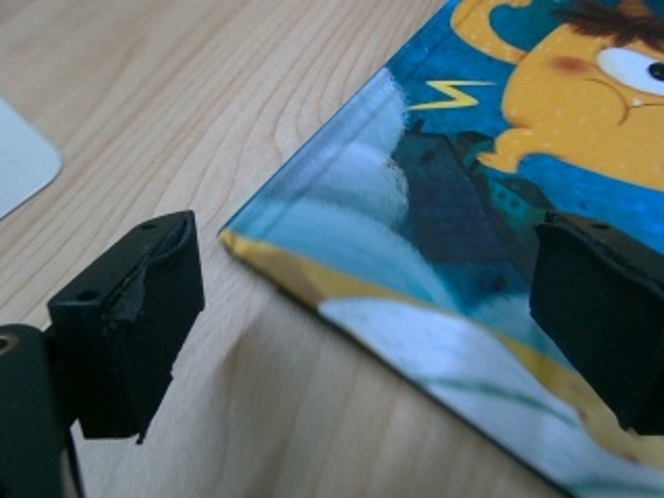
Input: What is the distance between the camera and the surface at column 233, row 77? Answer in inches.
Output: around 6.2 in
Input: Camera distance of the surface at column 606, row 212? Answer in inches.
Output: around 4.7 in
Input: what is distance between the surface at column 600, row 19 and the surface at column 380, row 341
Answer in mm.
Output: around 148 mm
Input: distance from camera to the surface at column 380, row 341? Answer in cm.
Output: around 11.2 cm
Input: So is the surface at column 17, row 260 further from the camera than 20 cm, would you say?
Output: no
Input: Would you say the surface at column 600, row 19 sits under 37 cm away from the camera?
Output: yes
